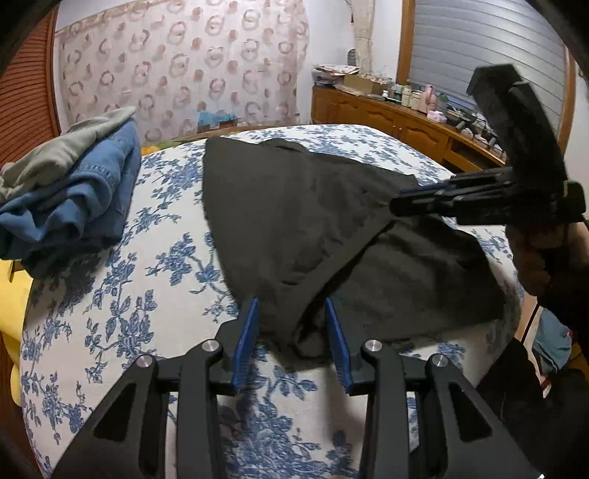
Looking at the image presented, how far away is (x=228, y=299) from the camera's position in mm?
146

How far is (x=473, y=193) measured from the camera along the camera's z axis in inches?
4.40

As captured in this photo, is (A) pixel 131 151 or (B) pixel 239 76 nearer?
(A) pixel 131 151

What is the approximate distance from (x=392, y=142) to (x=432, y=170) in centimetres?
12.4

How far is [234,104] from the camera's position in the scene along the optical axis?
5.604 feet

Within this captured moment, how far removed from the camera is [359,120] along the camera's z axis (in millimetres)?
1558

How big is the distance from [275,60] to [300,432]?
228.2 centimetres

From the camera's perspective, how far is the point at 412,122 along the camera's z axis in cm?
115.2

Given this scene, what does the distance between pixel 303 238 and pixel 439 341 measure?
5.16 inches

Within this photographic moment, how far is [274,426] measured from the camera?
0.090 meters

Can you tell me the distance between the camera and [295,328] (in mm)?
121

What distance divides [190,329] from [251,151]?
0.245 metres

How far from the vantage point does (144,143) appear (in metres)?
1.535

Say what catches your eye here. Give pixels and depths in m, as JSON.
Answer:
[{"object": "wooden cabinet", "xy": [387, 114], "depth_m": 1.309}, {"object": "floral bed cover", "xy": [110, 295], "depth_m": 0.135}]

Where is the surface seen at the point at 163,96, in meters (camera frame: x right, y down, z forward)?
(-1.084, -1.242, 1.361)

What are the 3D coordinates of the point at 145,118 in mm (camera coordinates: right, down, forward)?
(-1259, -1075, 1398)

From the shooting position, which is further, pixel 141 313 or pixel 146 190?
pixel 146 190

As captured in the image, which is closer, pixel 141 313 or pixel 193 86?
pixel 141 313
